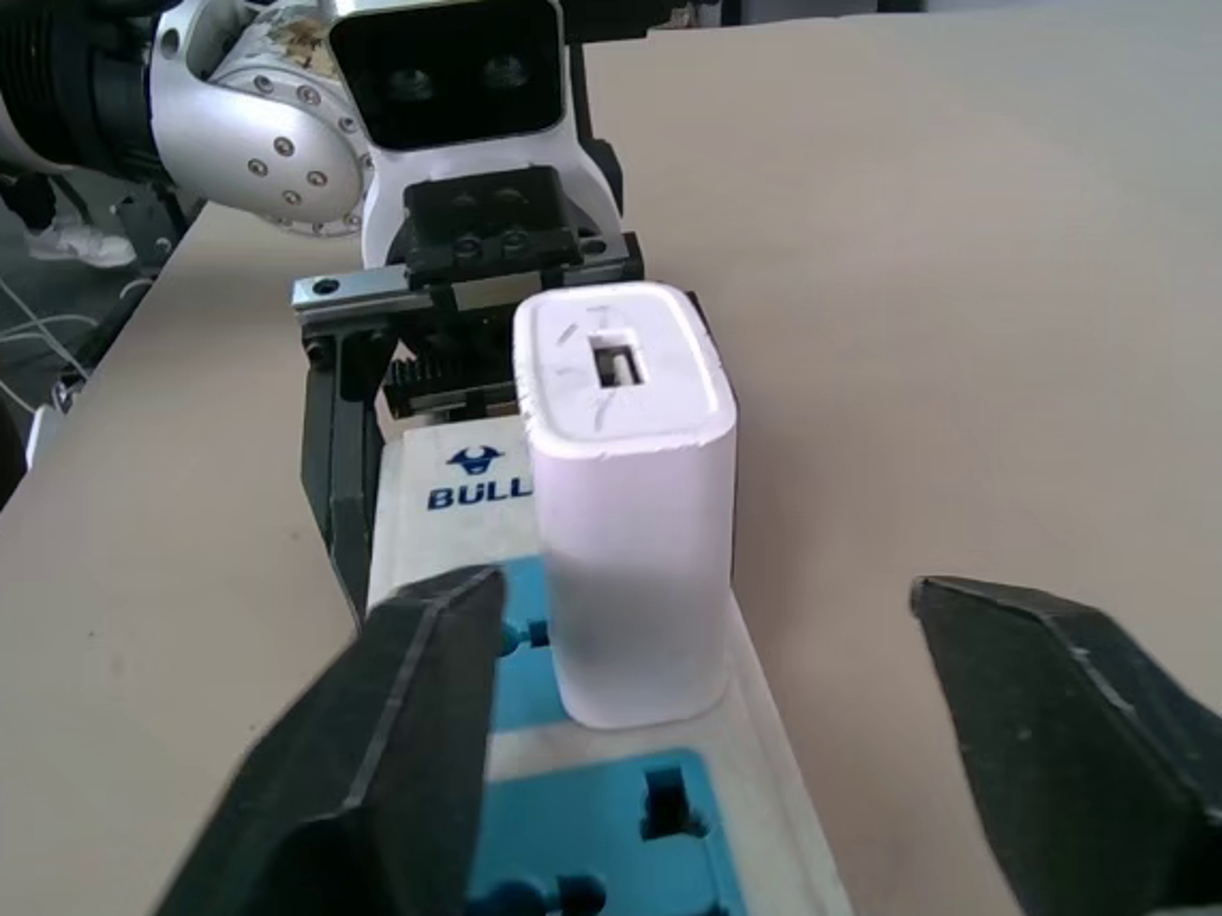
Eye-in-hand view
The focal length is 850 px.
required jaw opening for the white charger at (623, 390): 2.6cm
